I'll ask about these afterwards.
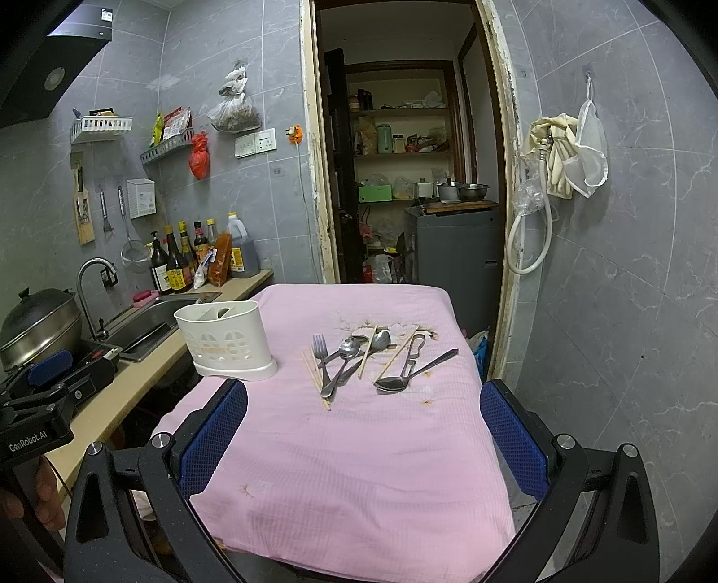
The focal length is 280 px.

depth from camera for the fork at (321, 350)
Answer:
The fork at (321, 350) appears at a camera distance of 20.5 inches.
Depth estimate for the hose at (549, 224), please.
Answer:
Looking through the camera, the hose at (549, 224) is about 28.4 inches away.
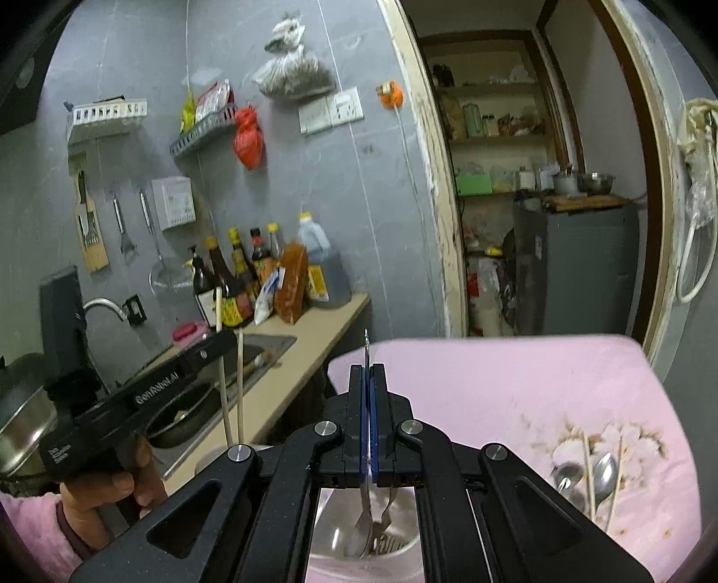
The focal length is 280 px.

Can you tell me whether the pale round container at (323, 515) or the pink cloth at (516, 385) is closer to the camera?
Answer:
In the comparison between the pale round container at (323, 515) and the pink cloth at (516, 385), the closer to the camera is the pale round container.
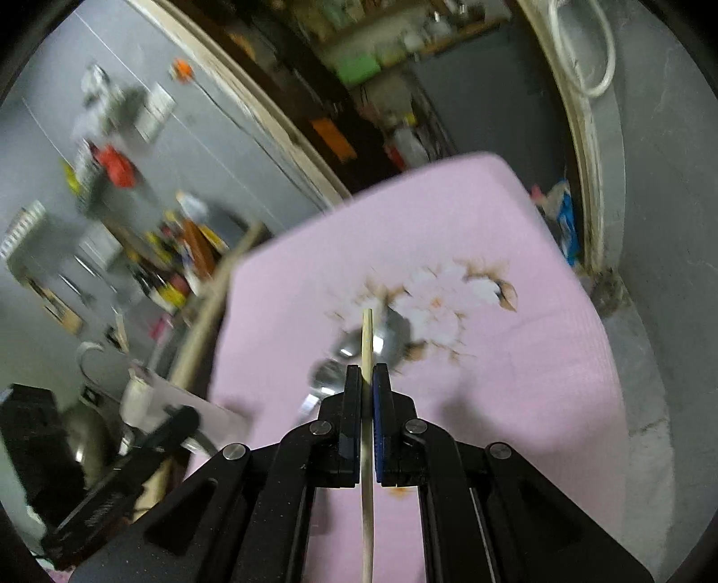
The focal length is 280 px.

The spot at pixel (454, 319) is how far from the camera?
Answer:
The z-distance from the camera to the spot at pixel (454, 319) is 8.6 inches.
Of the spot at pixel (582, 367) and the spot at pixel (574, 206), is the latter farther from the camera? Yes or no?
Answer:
Yes.
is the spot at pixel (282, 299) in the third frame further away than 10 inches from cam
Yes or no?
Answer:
Yes.
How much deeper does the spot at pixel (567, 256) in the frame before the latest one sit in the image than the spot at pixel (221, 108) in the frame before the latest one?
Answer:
The depth of the spot at pixel (567, 256) in the frame before the latest one exceeds that of the spot at pixel (221, 108) in the frame before the latest one by 9.6 inches.
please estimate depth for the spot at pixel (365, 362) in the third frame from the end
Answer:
Measured from the camera, the spot at pixel (365, 362) in the third frame from the end is 18.5 inches away.
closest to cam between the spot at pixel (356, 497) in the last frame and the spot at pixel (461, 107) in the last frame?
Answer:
Of the spot at pixel (356, 497) in the last frame and the spot at pixel (461, 107) in the last frame, the shallower in depth is the spot at pixel (356, 497) in the last frame.
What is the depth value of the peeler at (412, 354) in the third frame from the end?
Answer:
The peeler at (412, 354) in the third frame from the end appears at a camera distance of 18.8 inches.
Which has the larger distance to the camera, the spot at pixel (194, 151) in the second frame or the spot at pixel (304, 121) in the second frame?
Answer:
Out of the spot at pixel (194, 151) in the second frame and the spot at pixel (304, 121) in the second frame, the one further from the camera is the spot at pixel (194, 151) in the second frame.
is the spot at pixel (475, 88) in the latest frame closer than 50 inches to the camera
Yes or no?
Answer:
Yes.
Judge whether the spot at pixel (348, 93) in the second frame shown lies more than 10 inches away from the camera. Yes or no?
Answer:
Yes.
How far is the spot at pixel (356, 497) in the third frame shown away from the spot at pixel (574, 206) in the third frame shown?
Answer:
The vector from the spot at pixel (356, 497) in the third frame shown to the spot at pixel (574, 206) in the third frame shown has a length of 40.5 inches.
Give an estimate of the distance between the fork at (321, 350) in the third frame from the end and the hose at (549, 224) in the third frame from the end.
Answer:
The direct distance between the fork at (321, 350) in the third frame from the end and the hose at (549, 224) in the third frame from the end works out to 31.5 inches.
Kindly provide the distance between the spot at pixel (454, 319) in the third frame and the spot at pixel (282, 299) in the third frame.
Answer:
Straight-line distance, the spot at pixel (454, 319) in the third frame to the spot at pixel (282, 299) in the third frame: 10.5 inches.
